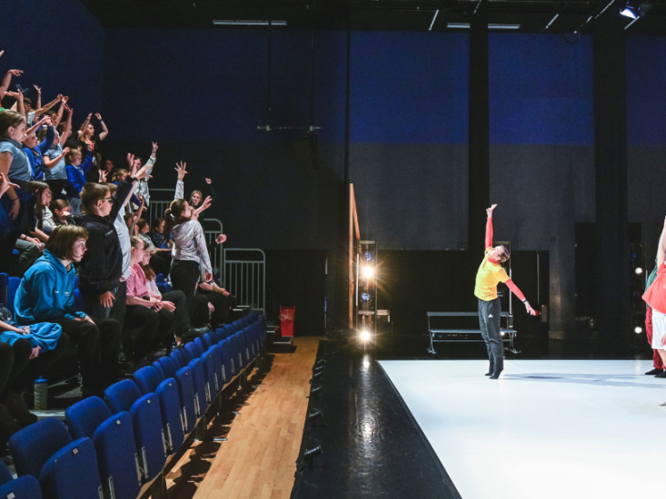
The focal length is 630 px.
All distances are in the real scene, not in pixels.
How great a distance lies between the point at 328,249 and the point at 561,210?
4257 millimetres

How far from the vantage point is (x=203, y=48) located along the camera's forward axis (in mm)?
11076

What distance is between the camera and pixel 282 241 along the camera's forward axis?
10848mm

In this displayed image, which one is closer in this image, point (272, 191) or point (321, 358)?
point (321, 358)

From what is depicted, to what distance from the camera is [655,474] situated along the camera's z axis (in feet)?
10.0

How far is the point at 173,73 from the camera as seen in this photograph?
1100cm

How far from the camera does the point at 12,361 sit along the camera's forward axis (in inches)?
112

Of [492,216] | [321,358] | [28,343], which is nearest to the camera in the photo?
[28,343]

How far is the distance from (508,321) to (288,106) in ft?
17.0

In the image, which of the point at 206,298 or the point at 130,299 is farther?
the point at 206,298

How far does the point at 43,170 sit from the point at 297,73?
5.87m

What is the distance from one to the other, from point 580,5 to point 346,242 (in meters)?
6.20

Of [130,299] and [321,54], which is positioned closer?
[130,299]

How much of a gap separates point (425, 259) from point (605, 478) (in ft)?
27.4

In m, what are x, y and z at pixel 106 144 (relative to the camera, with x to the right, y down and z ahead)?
(-3.84, -1.78, 10.77)

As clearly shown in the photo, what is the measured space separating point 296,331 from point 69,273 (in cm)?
733

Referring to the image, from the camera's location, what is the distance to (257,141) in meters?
10.9

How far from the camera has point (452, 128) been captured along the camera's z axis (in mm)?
11310

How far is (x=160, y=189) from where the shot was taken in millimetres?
9643

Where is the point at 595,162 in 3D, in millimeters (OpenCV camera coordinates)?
(4514, -1491, 10796)

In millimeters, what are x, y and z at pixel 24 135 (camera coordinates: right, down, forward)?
(-2156, -796, 4437)

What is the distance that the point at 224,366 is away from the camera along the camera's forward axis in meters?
4.67

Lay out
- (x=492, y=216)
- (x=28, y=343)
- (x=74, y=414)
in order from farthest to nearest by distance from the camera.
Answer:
1. (x=492, y=216)
2. (x=28, y=343)
3. (x=74, y=414)
